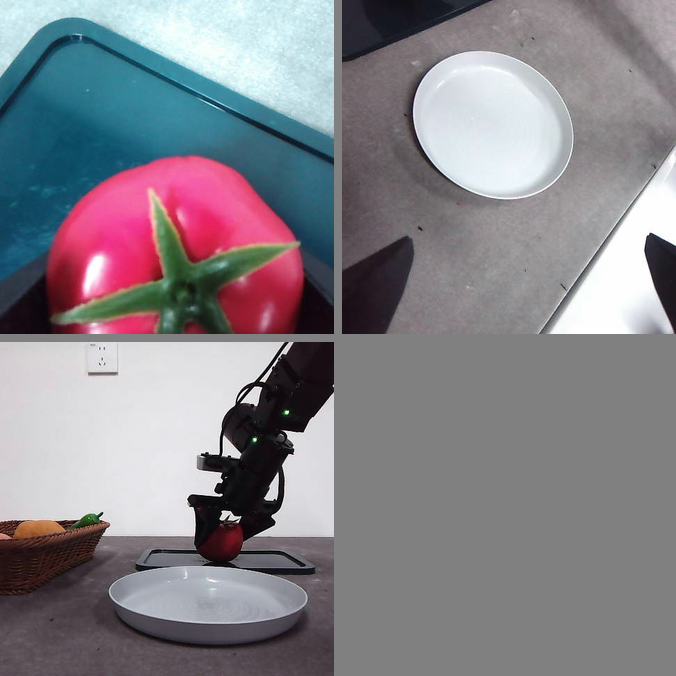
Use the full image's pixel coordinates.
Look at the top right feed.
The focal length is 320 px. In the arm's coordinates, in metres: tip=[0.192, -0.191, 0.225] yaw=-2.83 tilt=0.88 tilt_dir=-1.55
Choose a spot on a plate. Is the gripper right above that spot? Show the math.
Plate: pixel (492, 125)
Going straight down, the gripper lands at: (461, 294)
Gap right in the image ≈ 0.016 m
Gap up in the image ≈ 0.184 m
Image right, in the arm's axes = (cos(yaw), sin(yaw)) = (cos(-2.83), sin(-2.83)) = (-0.952, -0.307)
Image up, in the arm's axes = (-sin(yaw), cos(yaw)) = (0.307, -0.952)
Move = gap right × image right + gap up × image up = 0.016 × (-0.952, -0.307) + 0.184 × (0.307, -0.952) = (0.041, -0.180) m
New position = tip + move = (0.192, -0.191) + (0.041, -0.180) = (0.233, -0.371) m
Distance to move = √(0.041² + (-0.180)²) = 0.185 m
Lined up (within 0.02 m)? 0.185 ≥ 0.02, so no
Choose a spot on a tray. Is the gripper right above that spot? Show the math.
Tray: pixel (344, 28)
Going straight down, the gripper lands at: (461, 294)
Gap right in the image ≈ -0.154 m
Gap up in the image ≈ 0.262 m
Image right, in the arm's axes = (cos(yaw), sin(yaw)) = (cos(-2.83), sin(-2.83)) = (-0.952, -0.307)
Image up, in the arm's axes = (-sin(yaw), cos(yaw)) = (0.307, -0.952)
Move = gap right × image right + gap up × image up = -0.154 × (-0.952, -0.307) + 0.262 × (0.307, -0.952) = (0.227, -0.202) m
New position = tip + move = (0.192, -0.191) + (0.227, -0.202) = (0.419, -0.393) m
Distance to move = √(0.227² + (-0.202)²) = 0.304 m
Lined up (within 0.02 m)? 0.304 ≥ 0.02, so no
